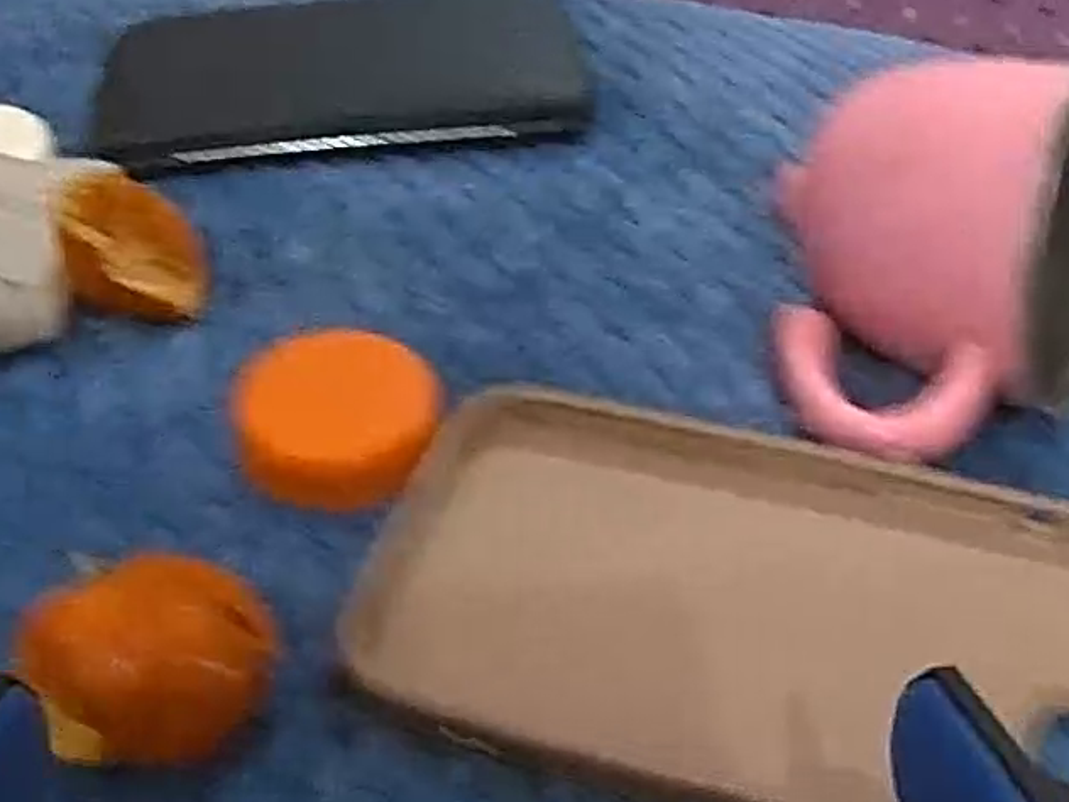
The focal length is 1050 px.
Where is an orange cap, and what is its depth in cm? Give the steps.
Location: (335, 411)
Edge pixels: (232, 399), (430, 438)
Apparent span = √((430 - 232)² + (438 - 399)²) = 202 px
Actual span ≈ 4.0 cm
Depth = focal length × actual span / apparent span = 1050 × 4.0 / 202 = 20.8 cm
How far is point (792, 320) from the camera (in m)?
0.226
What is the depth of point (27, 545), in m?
0.182
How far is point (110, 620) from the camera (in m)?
0.143
